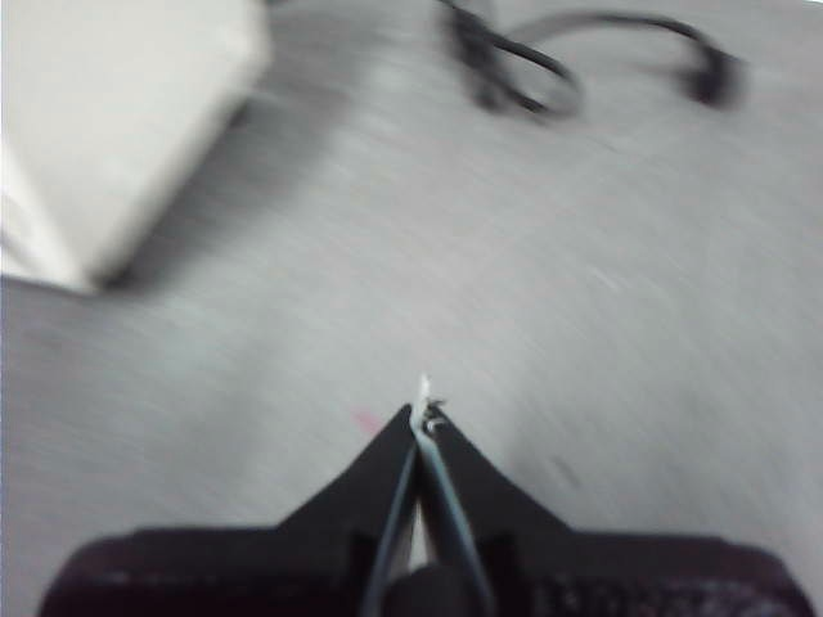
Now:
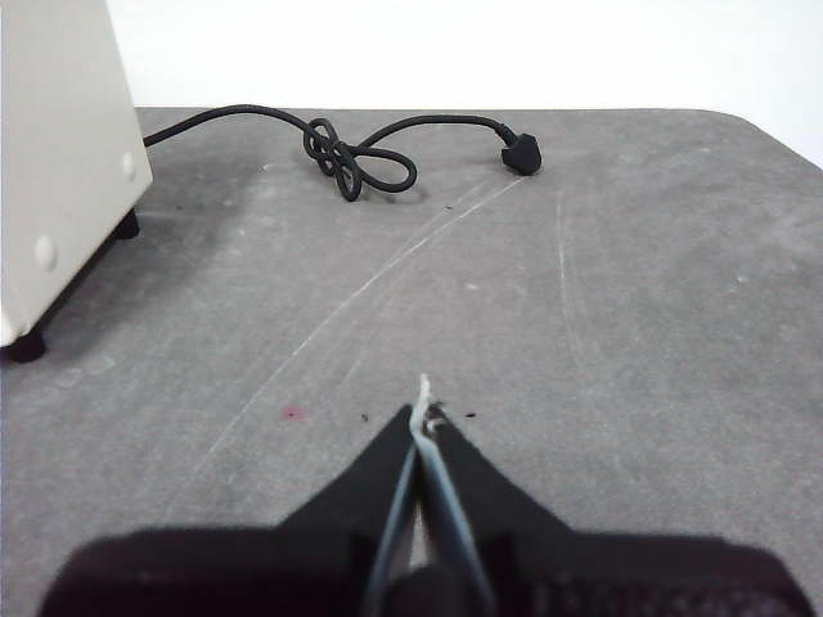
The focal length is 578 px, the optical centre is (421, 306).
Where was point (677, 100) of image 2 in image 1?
out of view
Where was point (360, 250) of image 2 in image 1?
[484, 195]
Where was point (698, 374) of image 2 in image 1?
out of view
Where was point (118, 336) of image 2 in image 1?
[205, 267]
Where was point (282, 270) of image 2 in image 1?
[390, 208]
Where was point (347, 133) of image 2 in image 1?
out of view
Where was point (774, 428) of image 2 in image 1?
out of view
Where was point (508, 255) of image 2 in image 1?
[663, 240]
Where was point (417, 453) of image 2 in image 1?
on the gripper
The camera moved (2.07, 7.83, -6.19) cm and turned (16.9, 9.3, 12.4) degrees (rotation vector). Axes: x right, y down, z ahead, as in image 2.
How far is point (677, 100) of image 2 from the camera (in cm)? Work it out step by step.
Same point in image 1: out of view, so can't triangulate
Depth ~ 69.5 cm
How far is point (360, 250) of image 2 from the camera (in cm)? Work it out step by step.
Same point in image 1: (484, 195)
Lens distortion: small
With the camera's turn undone = (484, 195) rotated by (-16.9, -9.3, -12.4) degrees = (383, 366)
Disparity in y = 366 - 250 = 116 px
Pixels from centre = 366 - 306 = 60 px
Depth = (focal length * move down - pixels from centre * move ahead) / disparity = (578 * 7.83 - 60 * (-6.19)) / 116 = (4525.74 - (-371.4)) / 116 = 4897.14 / 116 = 42.2 cm
